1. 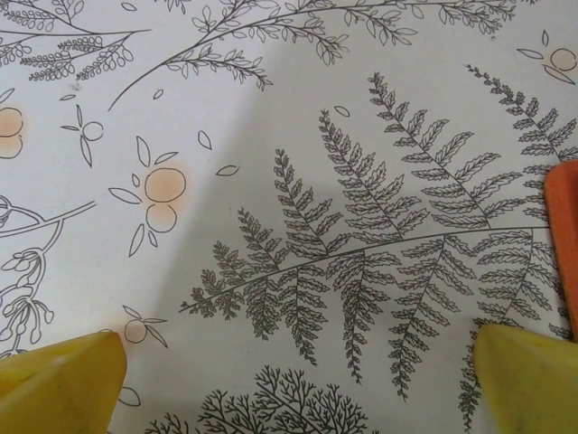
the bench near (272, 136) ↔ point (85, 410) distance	0.08 meters
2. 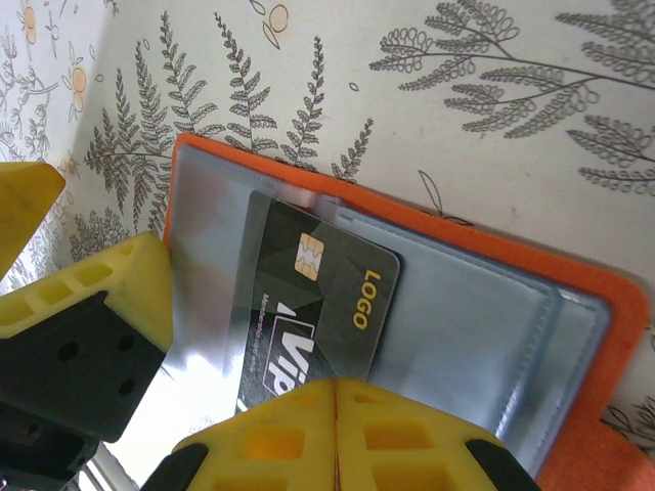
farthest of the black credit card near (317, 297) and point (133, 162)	point (133, 162)
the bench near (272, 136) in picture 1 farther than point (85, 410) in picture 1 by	0.03 meters
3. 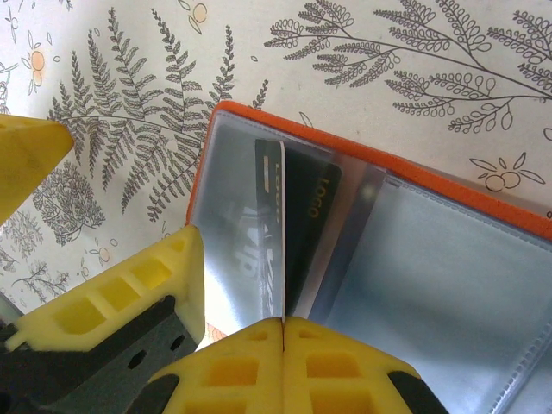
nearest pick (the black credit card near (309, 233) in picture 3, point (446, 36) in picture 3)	point (446, 36) in picture 3
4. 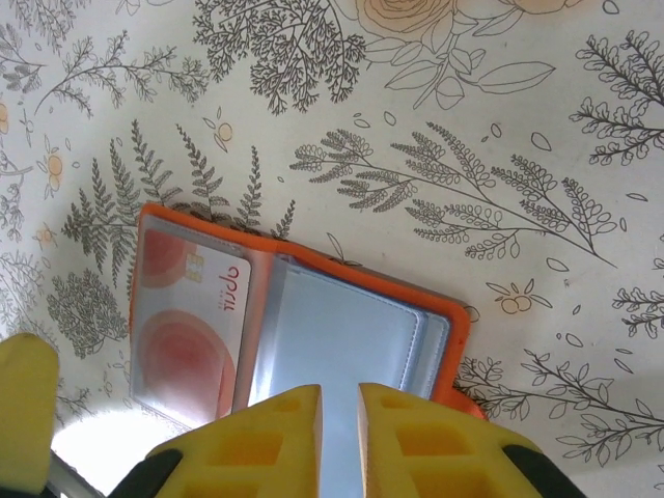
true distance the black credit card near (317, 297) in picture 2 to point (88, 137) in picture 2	0.15 meters
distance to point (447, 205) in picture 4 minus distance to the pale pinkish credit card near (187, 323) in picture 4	-0.04 meters
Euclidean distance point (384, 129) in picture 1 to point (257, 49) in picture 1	0.05 meters
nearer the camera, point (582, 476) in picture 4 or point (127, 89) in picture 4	point (582, 476) in picture 4
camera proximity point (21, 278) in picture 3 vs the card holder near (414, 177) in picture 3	the card holder near (414, 177) in picture 3
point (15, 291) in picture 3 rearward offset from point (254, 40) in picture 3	0.14 meters
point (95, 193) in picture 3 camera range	0.19 meters
